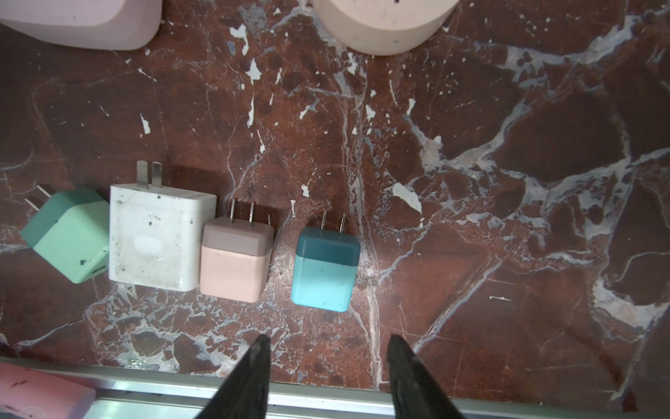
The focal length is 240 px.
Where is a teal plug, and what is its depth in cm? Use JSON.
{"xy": [66, 232], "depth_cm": 14.7}
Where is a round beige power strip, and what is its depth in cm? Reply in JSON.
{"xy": [378, 27], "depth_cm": 12.8}
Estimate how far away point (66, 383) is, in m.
0.184
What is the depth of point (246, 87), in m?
0.160
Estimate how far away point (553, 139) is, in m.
0.166
